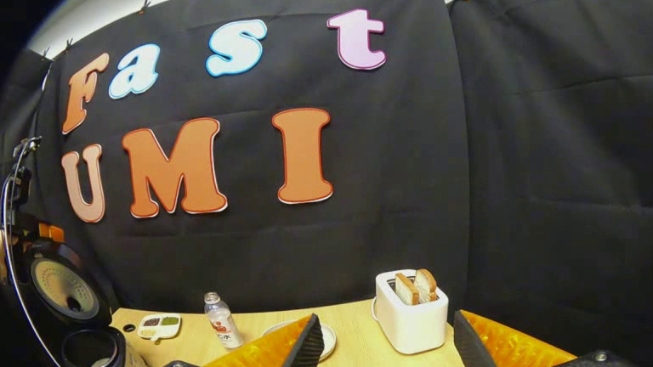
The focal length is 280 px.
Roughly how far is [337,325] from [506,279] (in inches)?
22.27

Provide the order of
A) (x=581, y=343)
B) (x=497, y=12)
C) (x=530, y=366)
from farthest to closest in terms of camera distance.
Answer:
(x=497, y=12) > (x=581, y=343) > (x=530, y=366)

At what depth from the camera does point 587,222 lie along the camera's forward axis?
0.438 metres

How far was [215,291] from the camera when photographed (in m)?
0.768

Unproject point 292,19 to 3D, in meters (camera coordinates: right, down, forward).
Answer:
(-0.148, -0.610, 0.740)

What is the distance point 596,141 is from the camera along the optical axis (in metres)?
0.411

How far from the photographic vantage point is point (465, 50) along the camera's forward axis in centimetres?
80.9

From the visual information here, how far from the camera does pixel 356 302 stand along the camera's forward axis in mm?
778

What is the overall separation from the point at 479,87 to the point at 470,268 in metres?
0.754

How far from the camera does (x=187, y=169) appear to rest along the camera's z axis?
0.738 metres

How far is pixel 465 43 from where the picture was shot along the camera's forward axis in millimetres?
801

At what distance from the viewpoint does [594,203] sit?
1.381 feet

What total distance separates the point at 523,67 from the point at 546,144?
296 mm

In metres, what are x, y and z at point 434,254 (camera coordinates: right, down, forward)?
(0.360, 0.273, 0.828)

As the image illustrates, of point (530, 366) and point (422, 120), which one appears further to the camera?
point (422, 120)

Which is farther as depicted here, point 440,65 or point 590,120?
point 440,65

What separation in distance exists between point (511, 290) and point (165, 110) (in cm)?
128.5

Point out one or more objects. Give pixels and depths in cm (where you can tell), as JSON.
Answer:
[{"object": "bottle", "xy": [221, 320], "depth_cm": 53.5}, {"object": "plate", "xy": [327, 340]}, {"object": "open rice cooker", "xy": [91, 352]}]
